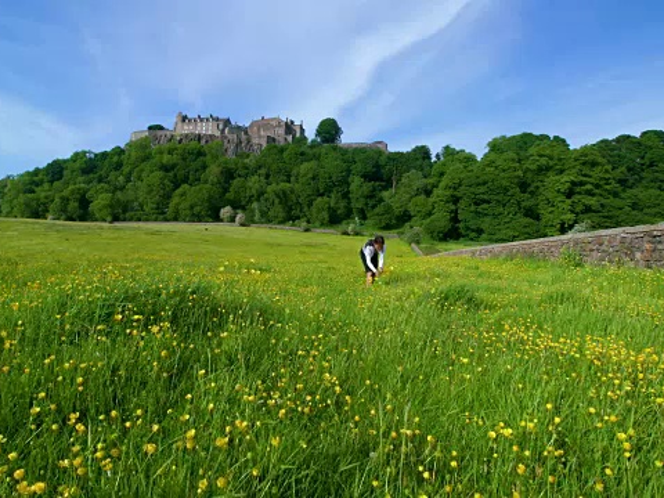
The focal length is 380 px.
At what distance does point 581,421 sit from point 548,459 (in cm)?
69

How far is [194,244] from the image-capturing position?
130 ft

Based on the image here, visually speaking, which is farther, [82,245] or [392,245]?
[392,245]

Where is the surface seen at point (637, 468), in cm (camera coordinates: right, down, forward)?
(165, 119, 214)

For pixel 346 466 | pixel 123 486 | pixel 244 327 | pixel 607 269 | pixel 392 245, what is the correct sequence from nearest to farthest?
pixel 123 486 → pixel 346 466 → pixel 244 327 → pixel 607 269 → pixel 392 245

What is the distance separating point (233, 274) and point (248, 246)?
31818mm

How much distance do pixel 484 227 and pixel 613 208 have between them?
66.2 ft

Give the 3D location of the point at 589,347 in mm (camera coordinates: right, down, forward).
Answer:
(2741, 1060, 4192)

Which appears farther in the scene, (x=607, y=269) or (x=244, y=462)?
(x=607, y=269)

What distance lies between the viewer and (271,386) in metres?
2.78

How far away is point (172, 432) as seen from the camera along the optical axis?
2.10m

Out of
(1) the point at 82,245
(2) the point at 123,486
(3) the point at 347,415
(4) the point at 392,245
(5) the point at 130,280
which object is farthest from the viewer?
(4) the point at 392,245

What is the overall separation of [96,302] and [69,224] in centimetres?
5721

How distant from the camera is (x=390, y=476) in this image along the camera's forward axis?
197 centimetres

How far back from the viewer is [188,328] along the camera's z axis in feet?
12.7

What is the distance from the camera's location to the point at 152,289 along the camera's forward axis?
4.34m

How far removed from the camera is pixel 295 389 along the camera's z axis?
2802mm

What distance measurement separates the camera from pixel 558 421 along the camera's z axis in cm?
237

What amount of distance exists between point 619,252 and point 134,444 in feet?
55.3

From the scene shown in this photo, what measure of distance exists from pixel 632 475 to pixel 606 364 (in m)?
1.91

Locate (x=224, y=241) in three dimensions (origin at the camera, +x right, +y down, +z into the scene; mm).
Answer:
(-13262, -905, 45561)

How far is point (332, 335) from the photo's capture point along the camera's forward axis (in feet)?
13.7

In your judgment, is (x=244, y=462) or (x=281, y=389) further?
(x=281, y=389)
